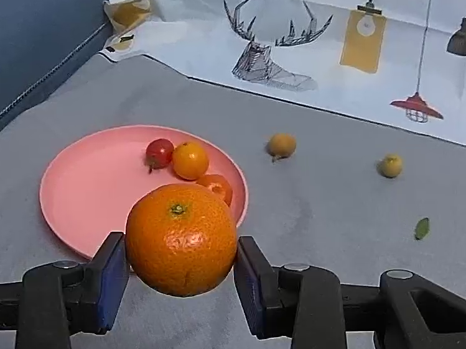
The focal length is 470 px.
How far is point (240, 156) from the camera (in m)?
0.53
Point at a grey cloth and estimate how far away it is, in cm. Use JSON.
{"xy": [323, 207], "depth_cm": 46.1}
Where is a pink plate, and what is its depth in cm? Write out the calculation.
Location: (91, 184)
Endpoints: (41, 206), (234, 162)
Size in the image = √((234 - 41)² + (206 - 162)²) = 198 px
Physical size ≈ 19.9 cm
Distance from the camera = focal length · physical size / size in the image = 470 · 19.9 / 198 = 47.2 cm
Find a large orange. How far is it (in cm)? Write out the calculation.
Location: (181, 229)
Endpoints: (125, 239), (236, 239)
Size in the image = 236 - 125 = 111 px
Physical size ≈ 3.1 cm
Distance from the camera = focal length · physical size / size in the image = 470 · 3.1 / 111 = 13.1 cm
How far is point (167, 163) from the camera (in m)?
0.49
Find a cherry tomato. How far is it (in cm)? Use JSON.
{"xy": [160, 150], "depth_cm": 49.1}
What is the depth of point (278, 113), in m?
0.60
